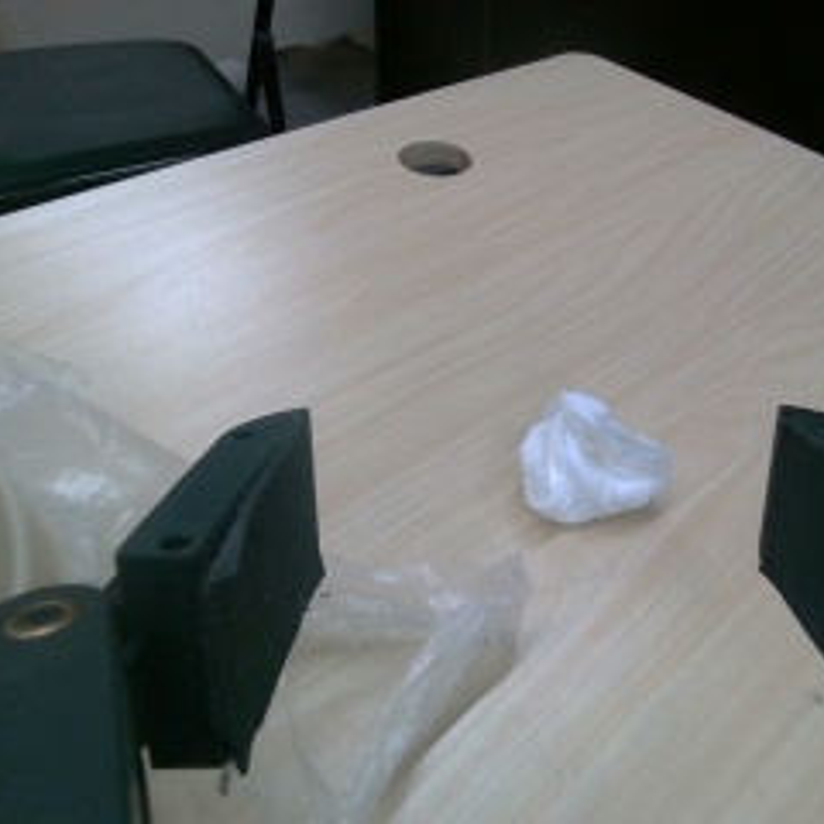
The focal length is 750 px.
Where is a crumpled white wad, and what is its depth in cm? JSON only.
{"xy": [585, 458], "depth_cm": 29.1}
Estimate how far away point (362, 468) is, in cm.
31.0
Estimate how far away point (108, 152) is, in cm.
94.1
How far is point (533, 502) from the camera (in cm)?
28.7
